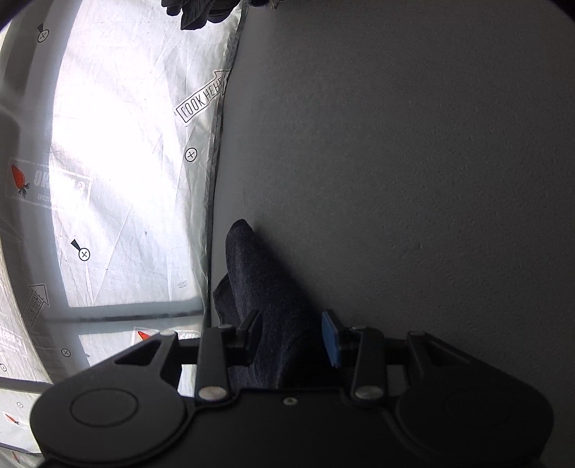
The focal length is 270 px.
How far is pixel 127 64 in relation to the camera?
33.8 cm

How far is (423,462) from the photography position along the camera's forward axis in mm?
33

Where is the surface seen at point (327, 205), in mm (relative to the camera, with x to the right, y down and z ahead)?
(23, -30, 178)

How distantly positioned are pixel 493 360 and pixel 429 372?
4.5 cm

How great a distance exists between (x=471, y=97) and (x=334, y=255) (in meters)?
0.125

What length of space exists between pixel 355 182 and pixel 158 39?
0.502m

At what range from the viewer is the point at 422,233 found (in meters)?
0.112

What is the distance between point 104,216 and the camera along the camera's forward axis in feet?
1.400

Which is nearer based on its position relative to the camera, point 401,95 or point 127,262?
point 401,95

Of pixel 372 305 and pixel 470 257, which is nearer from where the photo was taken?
pixel 470 257

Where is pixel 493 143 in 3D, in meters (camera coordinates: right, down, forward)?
(0.077, -0.040, 0.075)

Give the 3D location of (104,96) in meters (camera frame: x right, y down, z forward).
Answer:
(-0.349, -0.283, 0.342)

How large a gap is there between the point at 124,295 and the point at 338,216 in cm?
53.6

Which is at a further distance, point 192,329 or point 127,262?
point 192,329

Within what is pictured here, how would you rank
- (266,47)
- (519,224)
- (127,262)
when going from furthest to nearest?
(127,262) > (266,47) > (519,224)

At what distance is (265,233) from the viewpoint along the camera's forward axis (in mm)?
276

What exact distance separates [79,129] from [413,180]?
53.7 centimetres

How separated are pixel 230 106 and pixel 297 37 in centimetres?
23.4

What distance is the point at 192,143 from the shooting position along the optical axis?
474 millimetres

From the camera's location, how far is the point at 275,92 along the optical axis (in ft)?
0.818

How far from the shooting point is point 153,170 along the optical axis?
45.4 cm

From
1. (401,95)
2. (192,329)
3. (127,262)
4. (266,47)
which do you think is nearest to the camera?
(401,95)

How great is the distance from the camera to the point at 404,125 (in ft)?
0.376
